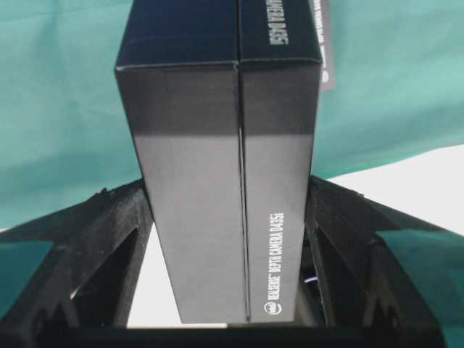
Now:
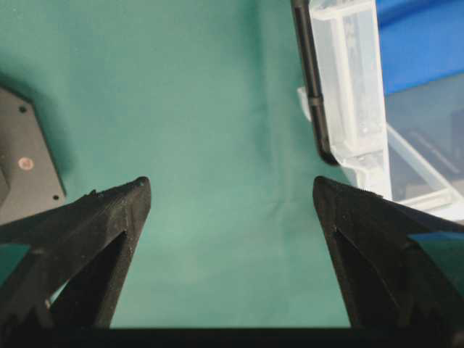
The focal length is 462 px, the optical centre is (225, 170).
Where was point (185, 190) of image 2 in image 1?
out of view
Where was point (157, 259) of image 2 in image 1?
out of view
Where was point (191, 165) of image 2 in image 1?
out of view
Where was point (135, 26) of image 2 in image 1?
out of view
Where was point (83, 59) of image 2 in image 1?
out of view
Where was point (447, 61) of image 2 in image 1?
out of view
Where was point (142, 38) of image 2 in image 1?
out of view
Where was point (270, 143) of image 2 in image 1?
out of view
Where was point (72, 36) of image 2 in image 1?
out of view
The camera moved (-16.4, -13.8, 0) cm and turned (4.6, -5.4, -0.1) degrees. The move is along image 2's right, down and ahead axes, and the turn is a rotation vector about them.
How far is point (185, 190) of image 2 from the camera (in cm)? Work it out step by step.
Same point in image 1: out of view, so can't triangulate
Depth: about 41.5 cm
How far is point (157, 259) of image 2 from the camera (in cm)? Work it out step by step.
Same point in image 1: out of view, so can't triangulate
Depth: about 45.1 cm
